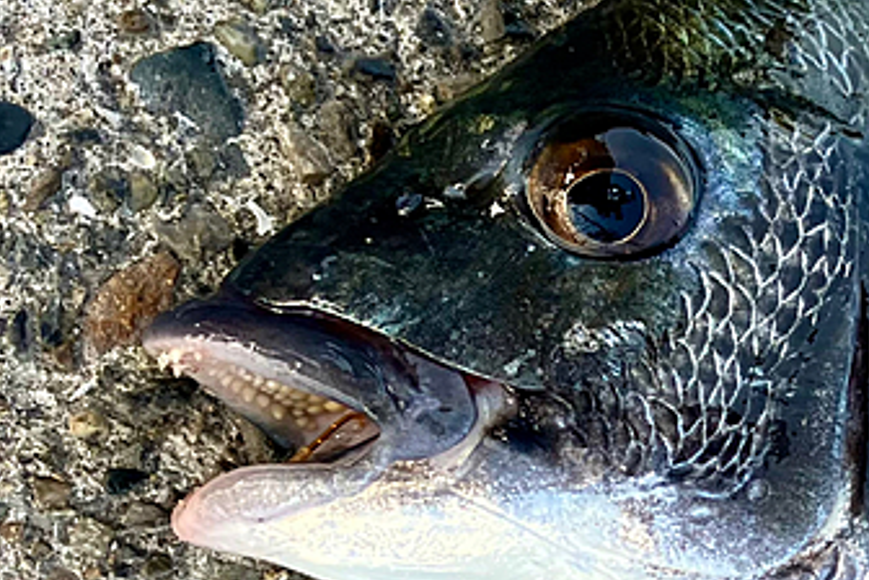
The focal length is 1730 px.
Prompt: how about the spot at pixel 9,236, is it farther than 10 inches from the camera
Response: nope

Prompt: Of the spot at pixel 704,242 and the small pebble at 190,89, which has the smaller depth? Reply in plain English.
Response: The spot at pixel 704,242 is closer.

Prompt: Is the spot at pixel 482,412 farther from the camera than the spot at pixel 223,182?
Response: nope

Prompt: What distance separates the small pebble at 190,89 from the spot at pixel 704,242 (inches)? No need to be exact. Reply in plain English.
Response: Somewhere around 3 inches.

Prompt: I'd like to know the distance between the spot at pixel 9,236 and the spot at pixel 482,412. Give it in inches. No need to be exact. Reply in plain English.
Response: Roughly 3 inches.

